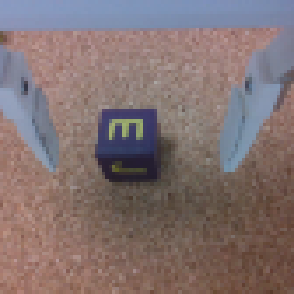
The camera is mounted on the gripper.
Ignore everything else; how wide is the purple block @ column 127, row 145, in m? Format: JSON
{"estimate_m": 0.035}
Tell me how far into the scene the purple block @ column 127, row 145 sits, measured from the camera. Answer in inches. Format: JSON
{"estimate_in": 8.4}
